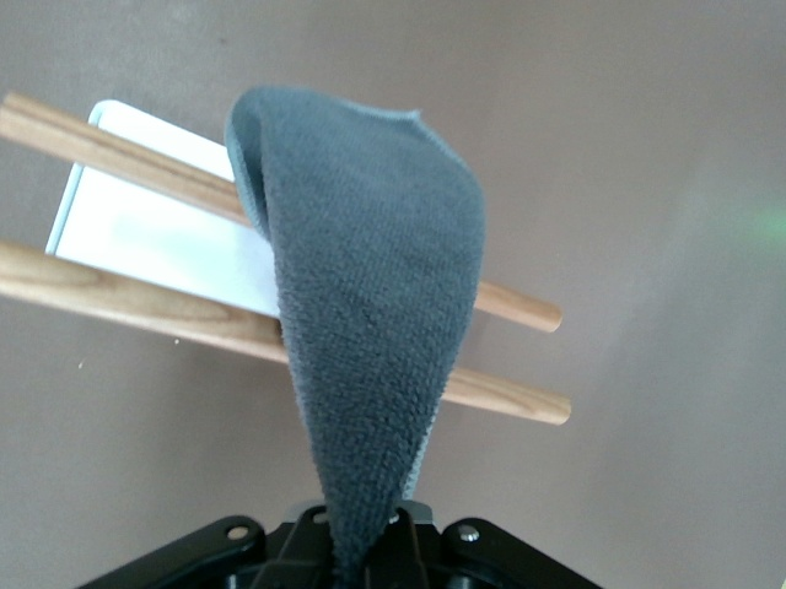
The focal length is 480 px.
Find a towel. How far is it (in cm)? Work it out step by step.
Location: (370, 307)
Endpoints: (285, 342), (476, 295)
Size in the image = √((476 - 285)² + (342 - 295)²) = 197 px
Actual size ≈ 5.4 cm
Depth = focal length · actual size / size in the image = 480 · 5.4 / 197 = 13.2 cm
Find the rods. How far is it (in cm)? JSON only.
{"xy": [112, 295], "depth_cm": 13.9}
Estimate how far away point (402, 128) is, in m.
0.174
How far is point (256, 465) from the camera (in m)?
0.299
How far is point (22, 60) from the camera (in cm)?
22.2
